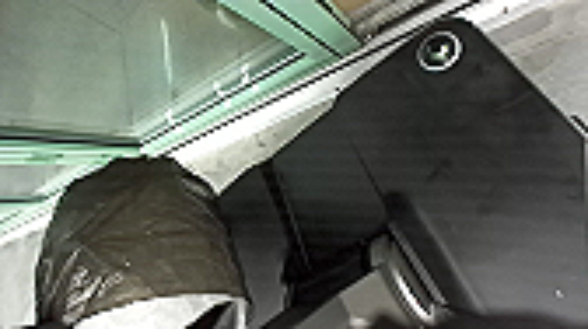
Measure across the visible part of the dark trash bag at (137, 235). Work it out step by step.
Physical span ≈ 22.8 cm
Edge pixels: (43, 251), (222, 222)
Span in the image = √((222 − 43)² + (251 − 222)²) = 181 px
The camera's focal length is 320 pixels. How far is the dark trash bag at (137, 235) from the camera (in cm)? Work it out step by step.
Distance = focal length × physical span / span in the image = 320 × 22.8 / 181 = 40.3 cm
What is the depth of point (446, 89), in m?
0.41
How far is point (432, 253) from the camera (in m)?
0.40
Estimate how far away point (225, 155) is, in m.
1.06
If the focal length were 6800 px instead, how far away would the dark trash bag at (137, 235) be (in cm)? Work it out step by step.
Distance = focal length × physical span / span in the image = 6800 × 22.8 / 181 = 856.6 cm
